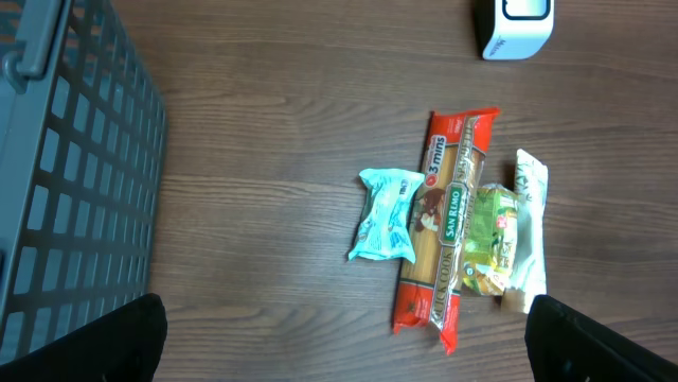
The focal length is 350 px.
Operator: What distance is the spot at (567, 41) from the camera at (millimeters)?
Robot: approx. 560 mm
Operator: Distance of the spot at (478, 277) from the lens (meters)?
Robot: approx. 0.418 m
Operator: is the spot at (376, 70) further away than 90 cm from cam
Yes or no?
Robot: no
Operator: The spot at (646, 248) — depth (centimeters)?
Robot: approx. 49.2 cm
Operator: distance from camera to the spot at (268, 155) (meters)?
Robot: approx. 0.466 m
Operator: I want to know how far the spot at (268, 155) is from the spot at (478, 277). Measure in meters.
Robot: approx. 0.310 m
